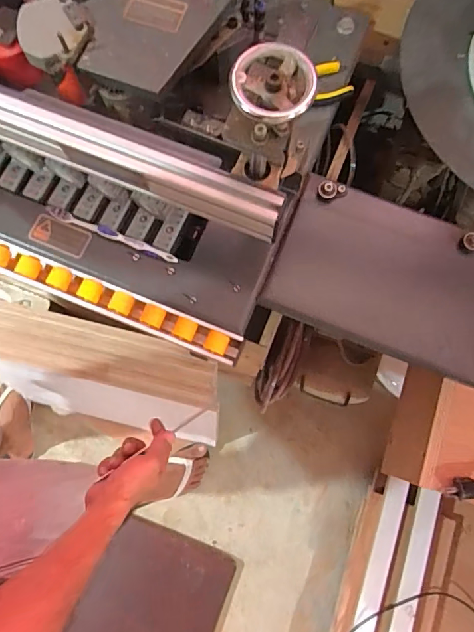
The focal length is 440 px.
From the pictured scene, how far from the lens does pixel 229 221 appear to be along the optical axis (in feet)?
1.576

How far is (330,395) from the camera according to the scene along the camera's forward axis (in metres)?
0.994

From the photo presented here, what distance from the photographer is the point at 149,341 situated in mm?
820

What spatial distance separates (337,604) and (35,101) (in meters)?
1.239

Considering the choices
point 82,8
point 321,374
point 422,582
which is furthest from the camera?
point 422,582

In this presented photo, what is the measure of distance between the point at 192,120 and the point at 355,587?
1134 millimetres

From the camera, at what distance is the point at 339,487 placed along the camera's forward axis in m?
1.169

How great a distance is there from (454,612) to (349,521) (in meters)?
0.321

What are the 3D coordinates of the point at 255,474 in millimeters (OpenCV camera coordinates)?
(52, 441, 1212)

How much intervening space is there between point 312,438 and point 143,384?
597 millimetres

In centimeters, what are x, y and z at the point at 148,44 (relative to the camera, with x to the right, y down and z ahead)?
(-10.5, -32.2, 52.2)

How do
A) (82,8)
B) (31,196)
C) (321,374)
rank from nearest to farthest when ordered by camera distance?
(82,8)
(31,196)
(321,374)

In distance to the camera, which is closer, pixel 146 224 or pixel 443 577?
pixel 146 224

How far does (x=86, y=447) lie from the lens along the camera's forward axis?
1.229 m

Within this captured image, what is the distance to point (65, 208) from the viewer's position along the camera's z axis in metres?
0.582

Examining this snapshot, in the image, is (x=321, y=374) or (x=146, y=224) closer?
(x=146, y=224)

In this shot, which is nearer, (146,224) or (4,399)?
(146,224)

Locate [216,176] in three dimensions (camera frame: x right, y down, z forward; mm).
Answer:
(-21, -144, 451)

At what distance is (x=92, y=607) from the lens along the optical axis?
3.658 ft

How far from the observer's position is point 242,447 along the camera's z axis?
123.2 cm

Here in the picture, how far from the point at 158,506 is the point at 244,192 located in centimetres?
102.1

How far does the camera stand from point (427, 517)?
3.565 ft

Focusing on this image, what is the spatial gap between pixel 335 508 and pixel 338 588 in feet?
0.620
